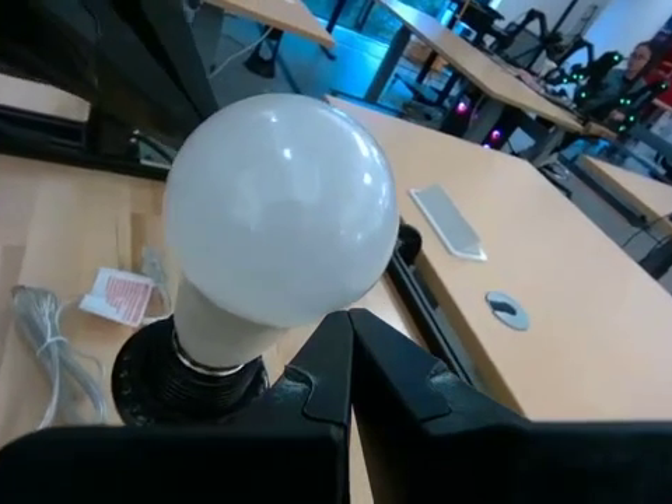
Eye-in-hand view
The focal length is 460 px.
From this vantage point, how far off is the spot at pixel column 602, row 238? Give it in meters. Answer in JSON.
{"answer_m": 1.178}
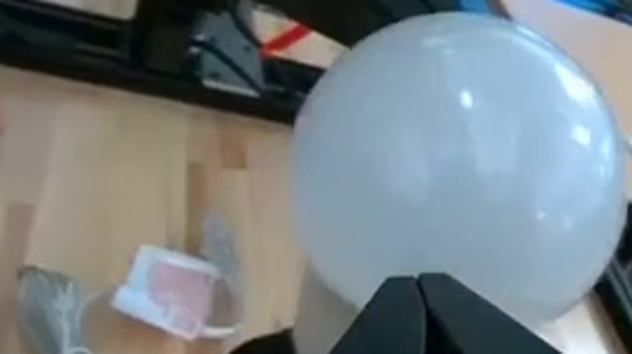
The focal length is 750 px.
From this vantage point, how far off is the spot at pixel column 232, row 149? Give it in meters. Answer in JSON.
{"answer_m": 0.587}
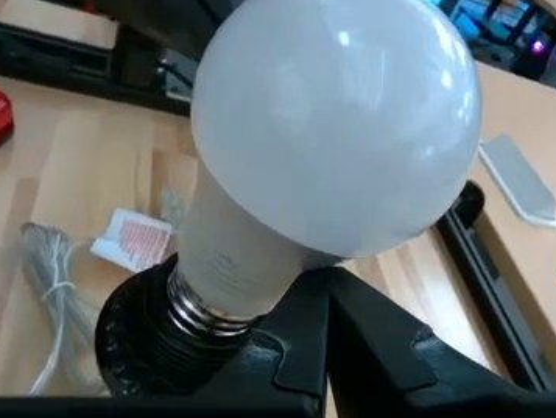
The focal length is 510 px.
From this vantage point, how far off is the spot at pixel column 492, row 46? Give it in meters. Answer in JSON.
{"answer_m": 3.435}
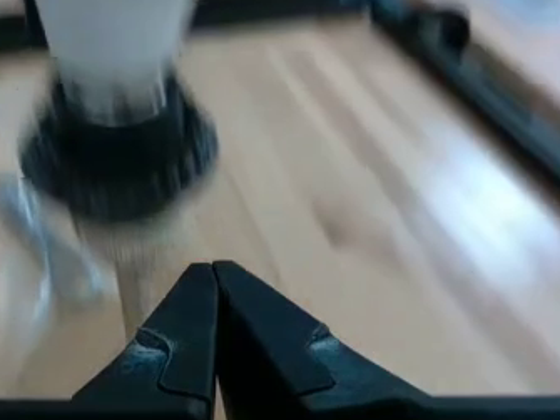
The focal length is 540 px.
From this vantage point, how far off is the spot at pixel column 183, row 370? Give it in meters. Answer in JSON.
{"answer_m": 0.064}
